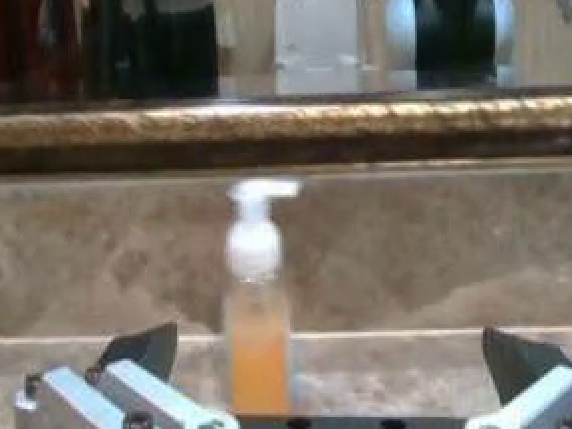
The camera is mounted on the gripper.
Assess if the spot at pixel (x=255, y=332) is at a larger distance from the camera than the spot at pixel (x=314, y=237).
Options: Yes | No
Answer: No
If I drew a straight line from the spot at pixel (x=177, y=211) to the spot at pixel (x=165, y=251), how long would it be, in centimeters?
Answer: 2.7 centimetres.
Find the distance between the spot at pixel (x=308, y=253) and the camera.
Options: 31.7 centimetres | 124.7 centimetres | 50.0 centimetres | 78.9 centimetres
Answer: 50.0 centimetres
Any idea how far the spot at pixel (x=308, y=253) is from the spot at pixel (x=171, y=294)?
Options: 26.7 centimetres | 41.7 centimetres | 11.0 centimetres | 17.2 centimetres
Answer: 11.0 centimetres
